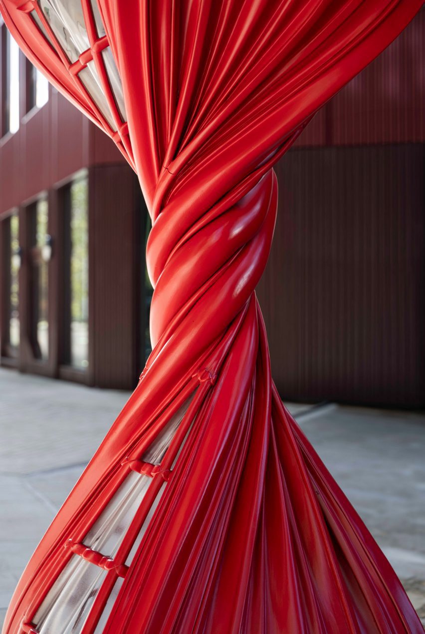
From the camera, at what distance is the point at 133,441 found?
140 cm

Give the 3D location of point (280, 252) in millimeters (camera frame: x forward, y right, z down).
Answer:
(7625, 803, -768)

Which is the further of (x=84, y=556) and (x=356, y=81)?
(x=356, y=81)

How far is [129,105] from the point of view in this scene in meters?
1.50

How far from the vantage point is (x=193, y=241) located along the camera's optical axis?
4.63 ft

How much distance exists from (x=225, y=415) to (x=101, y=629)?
96 cm

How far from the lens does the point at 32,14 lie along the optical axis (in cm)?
164

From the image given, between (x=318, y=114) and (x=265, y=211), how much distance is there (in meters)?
6.31

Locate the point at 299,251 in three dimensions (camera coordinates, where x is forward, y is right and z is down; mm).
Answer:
(7551, 1025, -772)

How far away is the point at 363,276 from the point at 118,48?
6.12 m

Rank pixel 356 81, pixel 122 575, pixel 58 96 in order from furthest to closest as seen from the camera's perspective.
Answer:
pixel 58 96 > pixel 356 81 > pixel 122 575

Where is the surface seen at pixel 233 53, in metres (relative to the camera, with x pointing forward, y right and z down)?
(1.44, 0.05, -0.59)

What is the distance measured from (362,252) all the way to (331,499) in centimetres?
609

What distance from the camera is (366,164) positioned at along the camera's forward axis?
7.27m

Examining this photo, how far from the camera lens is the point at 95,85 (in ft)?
5.35

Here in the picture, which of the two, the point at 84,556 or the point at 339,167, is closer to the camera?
the point at 84,556

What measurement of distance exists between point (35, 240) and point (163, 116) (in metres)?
10.2

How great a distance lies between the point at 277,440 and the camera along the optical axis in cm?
148

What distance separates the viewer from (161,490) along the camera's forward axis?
1.43 metres

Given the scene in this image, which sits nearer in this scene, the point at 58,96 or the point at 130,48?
the point at 130,48

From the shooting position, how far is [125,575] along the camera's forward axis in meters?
1.34

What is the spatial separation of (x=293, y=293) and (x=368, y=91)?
242cm

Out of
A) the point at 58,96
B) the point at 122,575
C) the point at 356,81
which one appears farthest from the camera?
the point at 58,96
